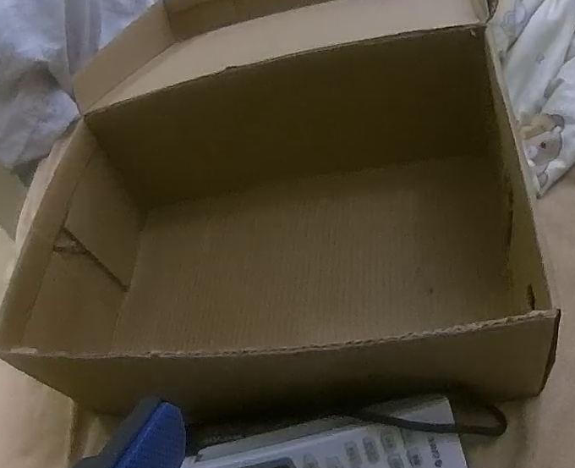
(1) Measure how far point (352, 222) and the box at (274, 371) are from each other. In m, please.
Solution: approx. 0.159 m
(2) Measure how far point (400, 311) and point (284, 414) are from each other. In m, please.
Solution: approx. 0.090 m
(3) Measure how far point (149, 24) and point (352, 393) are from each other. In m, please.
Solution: approx. 0.386 m
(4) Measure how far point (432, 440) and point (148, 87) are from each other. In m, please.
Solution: approx. 0.283 m
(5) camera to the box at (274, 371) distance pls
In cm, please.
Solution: approx. 20.4 cm
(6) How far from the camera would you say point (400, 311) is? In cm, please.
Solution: approx. 28.7 cm
